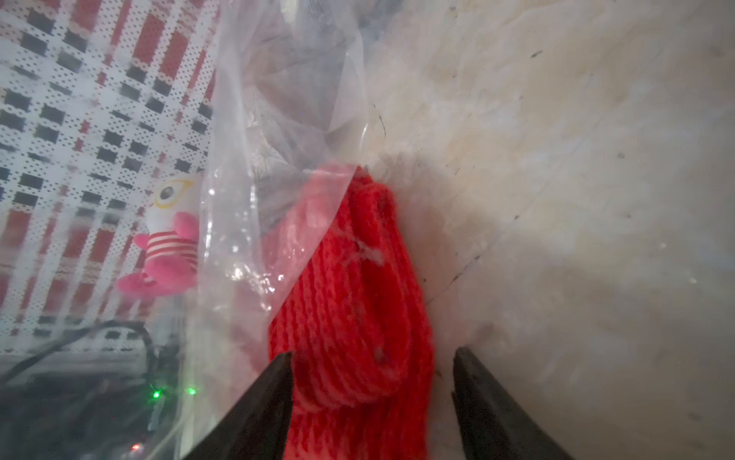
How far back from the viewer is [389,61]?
7.77 inches

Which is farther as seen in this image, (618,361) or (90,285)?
(90,285)

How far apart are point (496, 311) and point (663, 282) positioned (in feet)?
0.146

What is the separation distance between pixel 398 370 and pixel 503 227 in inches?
2.57

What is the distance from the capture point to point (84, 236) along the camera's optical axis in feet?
1.551

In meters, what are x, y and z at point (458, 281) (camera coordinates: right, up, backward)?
(0.038, -0.022, -0.110)

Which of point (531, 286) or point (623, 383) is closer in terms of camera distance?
point (623, 383)

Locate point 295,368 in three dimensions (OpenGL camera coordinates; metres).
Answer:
(-0.030, -0.054, -0.105)

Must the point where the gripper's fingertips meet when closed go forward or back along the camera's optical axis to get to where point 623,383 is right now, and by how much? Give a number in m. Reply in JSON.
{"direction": "back", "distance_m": 0.026}

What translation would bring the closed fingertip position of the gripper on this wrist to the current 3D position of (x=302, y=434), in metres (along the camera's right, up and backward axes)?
(-0.028, -0.029, -0.011)

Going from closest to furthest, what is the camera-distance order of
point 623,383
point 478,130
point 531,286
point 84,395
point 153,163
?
1. point 623,383
2. point 531,286
3. point 478,130
4. point 84,395
5. point 153,163

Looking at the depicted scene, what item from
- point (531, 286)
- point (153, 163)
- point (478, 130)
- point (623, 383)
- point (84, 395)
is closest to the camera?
point (623, 383)

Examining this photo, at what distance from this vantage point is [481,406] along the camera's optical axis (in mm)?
72

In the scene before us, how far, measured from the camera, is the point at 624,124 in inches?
3.31

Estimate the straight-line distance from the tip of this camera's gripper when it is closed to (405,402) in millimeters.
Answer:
17

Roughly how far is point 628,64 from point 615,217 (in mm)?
52

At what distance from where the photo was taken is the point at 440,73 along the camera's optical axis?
15.3 centimetres

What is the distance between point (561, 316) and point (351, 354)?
7.1 cm

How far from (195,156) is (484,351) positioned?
586mm

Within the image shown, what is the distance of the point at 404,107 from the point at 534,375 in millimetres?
148

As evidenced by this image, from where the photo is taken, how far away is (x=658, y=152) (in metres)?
0.077

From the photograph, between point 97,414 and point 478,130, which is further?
point 97,414

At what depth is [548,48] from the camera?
110 millimetres

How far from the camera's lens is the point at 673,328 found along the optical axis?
66 mm

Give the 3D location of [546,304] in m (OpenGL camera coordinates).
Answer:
(0.059, -0.024, -0.086)

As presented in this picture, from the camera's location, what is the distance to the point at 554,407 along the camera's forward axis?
0.077 meters

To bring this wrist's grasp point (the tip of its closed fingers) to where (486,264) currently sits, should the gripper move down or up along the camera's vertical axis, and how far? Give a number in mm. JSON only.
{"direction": "up", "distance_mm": 37}
